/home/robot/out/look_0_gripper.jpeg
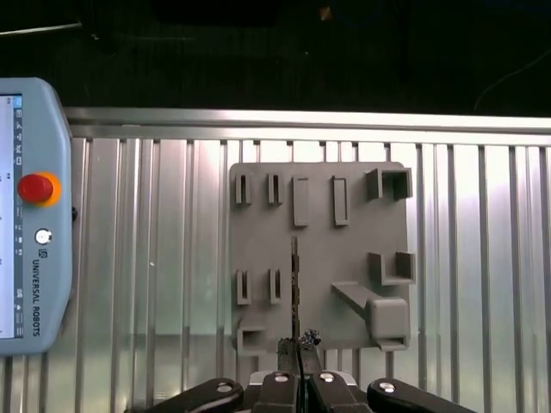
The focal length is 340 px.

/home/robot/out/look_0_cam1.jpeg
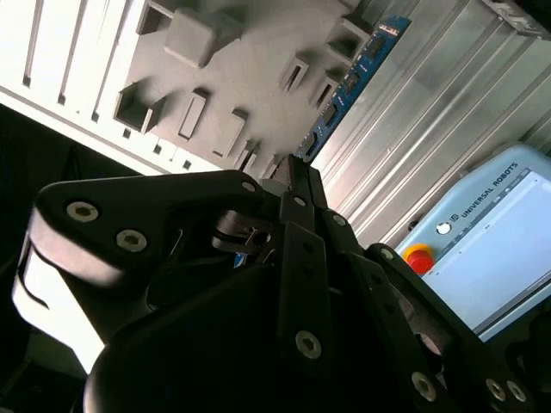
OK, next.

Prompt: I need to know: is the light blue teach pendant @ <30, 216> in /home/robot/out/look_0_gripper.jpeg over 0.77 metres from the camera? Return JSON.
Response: {"result": false}

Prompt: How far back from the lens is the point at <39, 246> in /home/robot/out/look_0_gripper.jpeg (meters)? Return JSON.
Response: {"result_m": 0.354}

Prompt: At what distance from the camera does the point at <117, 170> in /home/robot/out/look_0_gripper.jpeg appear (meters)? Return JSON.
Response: {"result_m": 0.398}

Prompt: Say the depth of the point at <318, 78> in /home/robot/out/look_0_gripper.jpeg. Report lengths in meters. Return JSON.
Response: {"result_m": 1.216}

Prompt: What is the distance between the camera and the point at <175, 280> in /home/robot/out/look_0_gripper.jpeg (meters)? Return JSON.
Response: {"result_m": 0.394}

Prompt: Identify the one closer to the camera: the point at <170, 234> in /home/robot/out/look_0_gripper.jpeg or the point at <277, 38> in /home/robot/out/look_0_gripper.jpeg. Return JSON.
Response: {"result": "point at <170, 234> in /home/robot/out/look_0_gripper.jpeg"}

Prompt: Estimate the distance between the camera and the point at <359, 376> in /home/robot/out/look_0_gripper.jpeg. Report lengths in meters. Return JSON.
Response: {"result_m": 0.398}

